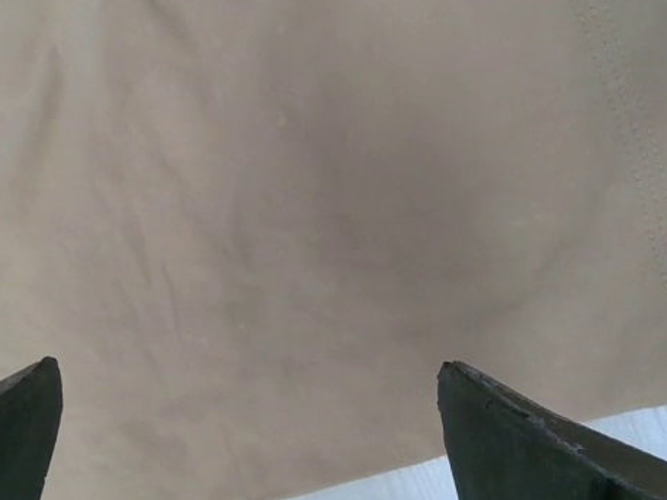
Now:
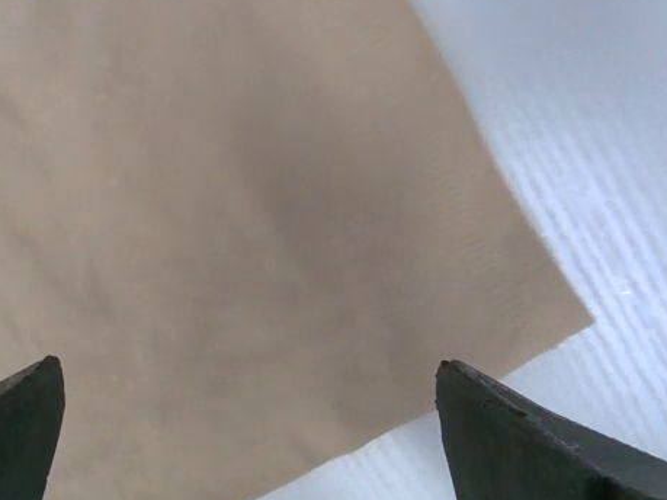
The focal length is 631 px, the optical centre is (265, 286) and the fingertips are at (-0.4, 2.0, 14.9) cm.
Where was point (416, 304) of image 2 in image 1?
[591, 309]
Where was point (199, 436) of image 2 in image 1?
[323, 402]
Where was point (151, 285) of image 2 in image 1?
[300, 238]
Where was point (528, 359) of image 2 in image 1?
out of view
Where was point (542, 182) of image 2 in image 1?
out of view
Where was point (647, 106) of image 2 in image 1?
out of view
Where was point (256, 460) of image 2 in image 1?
[380, 436]
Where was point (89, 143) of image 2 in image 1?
[259, 75]
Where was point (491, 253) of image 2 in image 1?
out of view
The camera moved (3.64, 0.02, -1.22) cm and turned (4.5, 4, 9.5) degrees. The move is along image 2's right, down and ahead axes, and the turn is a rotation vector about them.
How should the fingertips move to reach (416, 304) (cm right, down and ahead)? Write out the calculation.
In image 1: (591, 309)
Lens distortion: small
Without the rotation = (591, 309) rotated by (-4.5, -4, -9.5) degrees = (541, 308)
Disparity in x = 541 − 416 = 125 px
Pixels from centre = 541 − 265 = 276 px
Depth = (focal length × move right − pixels from centre × move ahead) / disparity = (631 × 3.64 − 276 × (-1.22)) / 125 = (2296.84 − (-336.72)) / 125 = 2633.56 / 125 = 21.1 cm
Right of the camera = (x − centre x) × depth / focal length = (416 − 265) × 21.1 / 631 = 5.0 cm
Down from the camera = (y − centre y) × depth / focal length = (304 − 286) × 21.1 / 631 = 0.6 cm
Offset = (right, down, depth) − fingertips = (5.0, 0.6, 21.1) − (-0.4, 2.0, 14.9) = (5.4, -1.4, 6.2) cm
Between the fingers? no
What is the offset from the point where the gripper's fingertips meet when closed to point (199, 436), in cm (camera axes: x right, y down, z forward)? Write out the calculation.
In image 1: (323, 402)
Lens distortion: small
Without the rotation = (323, 402) rotated by (-4.5, -4, -9.5) degrees = (302, 445)
Disparity in x = 302 − 199 = 103 px
Pixels from centre = 302 − 265 = 37 px
Depth = (focal length × move right − pixels from centre × move ahead) / disparity = (631 × 3.64 − 37 × (-1.22)) / 103 = (2296.84 − (-45.14)) / 103 = 2341.98 / 103 = 22.7 cm
Right of the camera = (x − centre x) × depth / focal length = (199 − 265) × 22.7 / 631 = -2.4 cm
Down from the camera = (y − centre y) × depth / focal length = (436 − 286) × 22.7 / 631 = 5.4 cm
Offset = (right, down, depth) − fingertips = (-2.4, 5.4, 22.7) − (-0.4, 2.0, 14.9) = (-2.0, 3.4, 7.8) cm
Between the fingers? no
